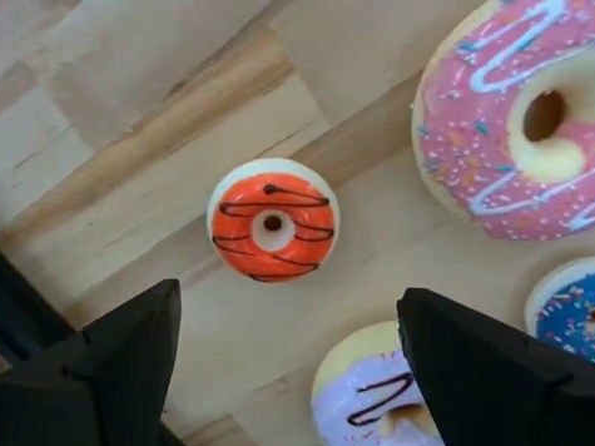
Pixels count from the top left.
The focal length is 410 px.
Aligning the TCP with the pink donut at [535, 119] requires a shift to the right.
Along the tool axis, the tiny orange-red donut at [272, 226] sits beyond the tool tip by 0.050m.
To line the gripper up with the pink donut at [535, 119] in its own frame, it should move 0.086m right and 0.044m up.
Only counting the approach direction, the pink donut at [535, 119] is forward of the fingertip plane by 0.048m.
